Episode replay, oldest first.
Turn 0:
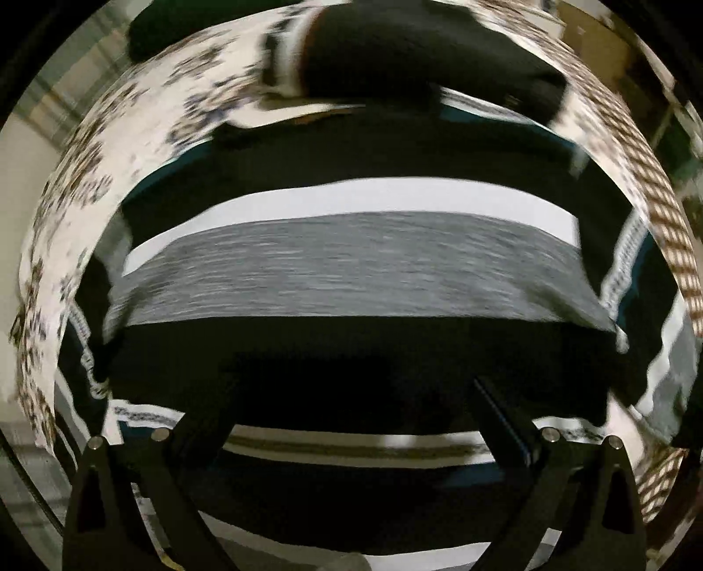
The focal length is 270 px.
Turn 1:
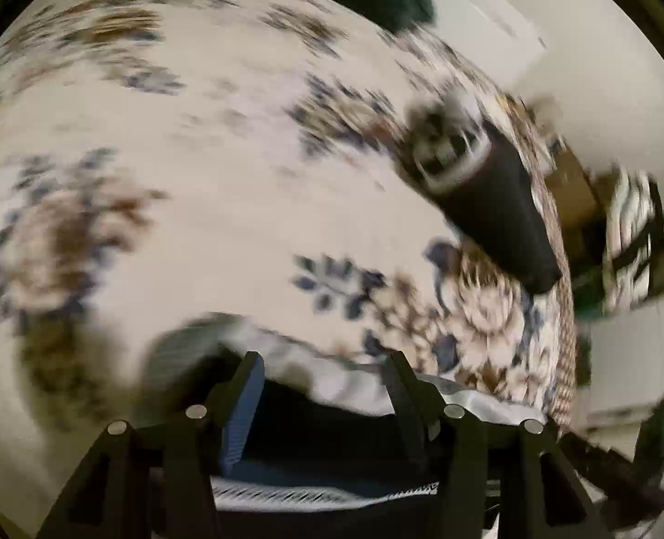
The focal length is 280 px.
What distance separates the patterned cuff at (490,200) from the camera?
From the lens, the patterned cuff at (490,200) is about 35.1 cm away.

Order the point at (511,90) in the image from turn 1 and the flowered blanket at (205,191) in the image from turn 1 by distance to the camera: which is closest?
Out of the point at (511,90) in the image from turn 1 and the flowered blanket at (205,191) in the image from turn 1, closest to the camera is the flowered blanket at (205,191) in the image from turn 1.

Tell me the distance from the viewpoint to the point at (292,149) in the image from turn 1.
Relative to the camera, the point at (292,149) in the image from turn 1 sits at a depth of 29.2 cm.

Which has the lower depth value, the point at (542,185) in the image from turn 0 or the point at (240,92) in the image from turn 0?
Measured from the camera, the closer of the point at (542,185) in the image from turn 0 and the point at (240,92) in the image from turn 0 is the point at (542,185) in the image from turn 0.

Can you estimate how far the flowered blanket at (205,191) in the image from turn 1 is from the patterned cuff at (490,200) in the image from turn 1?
The estimated distance from the flowered blanket at (205,191) in the image from turn 1 to the patterned cuff at (490,200) in the image from turn 1 is 36.4 cm.

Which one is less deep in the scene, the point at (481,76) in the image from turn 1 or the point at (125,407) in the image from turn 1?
Out of the point at (481,76) in the image from turn 1 and the point at (125,407) in the image from turn 1, closest to the camera is the point at (125,407) in the image from turn 1.

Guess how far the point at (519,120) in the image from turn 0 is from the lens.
The point at (519,120) in the image from turn 0 has a depth from the camera of 20.0 cm.

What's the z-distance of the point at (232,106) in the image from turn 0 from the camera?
Looking through the camera, the point at (232,106) in the image from turn 0 is about 28.5 cm away.

